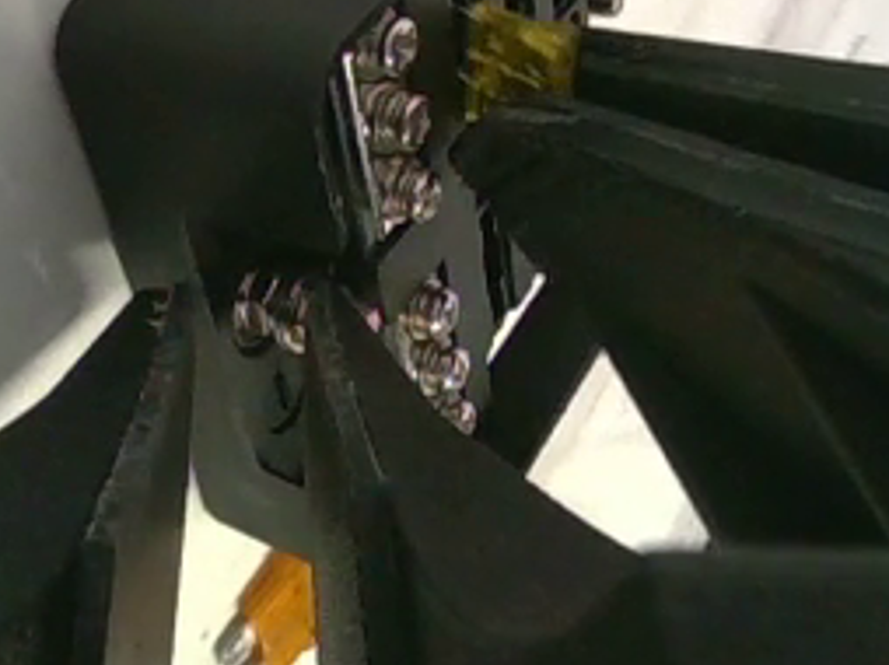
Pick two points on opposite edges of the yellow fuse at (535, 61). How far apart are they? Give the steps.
True size: about 1.2 cm
Opposite edges: (467, 61), (575, 61)
Apparent size = 575 - 467 = 108 px
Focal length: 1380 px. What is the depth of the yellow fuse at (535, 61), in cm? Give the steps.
Depth = focal length * true size / apparent size = 1380 * 1.2 / 108 = 15.3 cm
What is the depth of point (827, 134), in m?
0.142
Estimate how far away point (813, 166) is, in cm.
14.6
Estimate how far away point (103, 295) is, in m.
0.155
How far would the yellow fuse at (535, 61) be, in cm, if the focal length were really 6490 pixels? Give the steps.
Depth = focal length * true size / apparent size = 6490 * 1.2 / 108 = 72.1 cm
